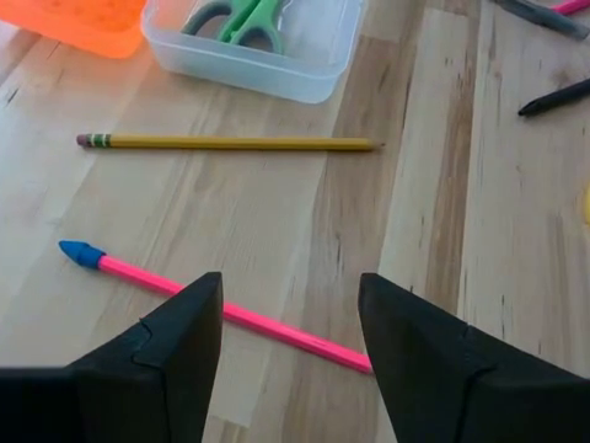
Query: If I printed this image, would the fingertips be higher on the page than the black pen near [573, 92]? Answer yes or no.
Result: No.
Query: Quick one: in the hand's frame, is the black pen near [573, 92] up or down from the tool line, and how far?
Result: Up by 49 mm.
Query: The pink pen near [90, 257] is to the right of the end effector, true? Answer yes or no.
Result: No.
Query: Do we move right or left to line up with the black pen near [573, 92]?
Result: Right.
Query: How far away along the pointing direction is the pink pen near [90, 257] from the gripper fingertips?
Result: 91 mm.
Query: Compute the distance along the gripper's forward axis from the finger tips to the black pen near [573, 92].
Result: 190 mm.
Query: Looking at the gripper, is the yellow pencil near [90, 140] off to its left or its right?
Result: Left.
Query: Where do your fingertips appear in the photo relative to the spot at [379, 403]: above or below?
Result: Above.
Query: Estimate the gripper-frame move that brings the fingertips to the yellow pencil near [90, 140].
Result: Left by 116 mm / up by 21 mm / forward by 150 mm.
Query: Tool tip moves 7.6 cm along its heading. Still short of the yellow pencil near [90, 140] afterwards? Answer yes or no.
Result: Yes.
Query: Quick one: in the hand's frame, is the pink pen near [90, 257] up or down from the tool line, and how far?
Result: Down by 31 mm.
